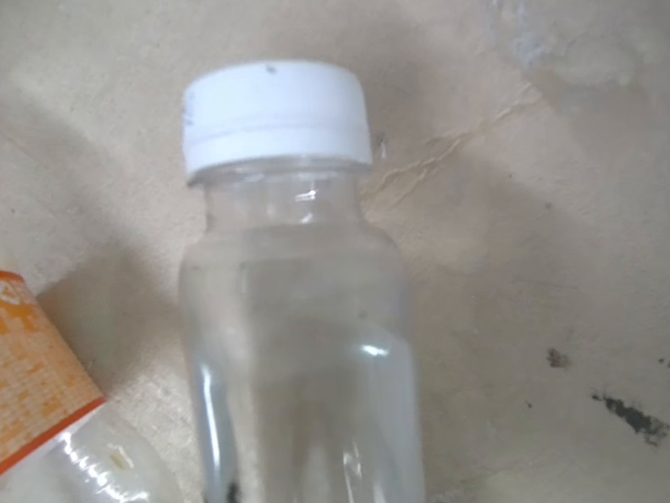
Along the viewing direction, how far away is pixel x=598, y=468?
13.7 cm.
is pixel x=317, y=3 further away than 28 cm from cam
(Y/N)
N.
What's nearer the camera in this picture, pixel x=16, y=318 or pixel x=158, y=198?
Pixel x=16, y=318.
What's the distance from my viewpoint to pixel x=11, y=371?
10.8 cm.
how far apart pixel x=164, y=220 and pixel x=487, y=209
9.6 cm.
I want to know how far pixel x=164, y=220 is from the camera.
14.1 cm.
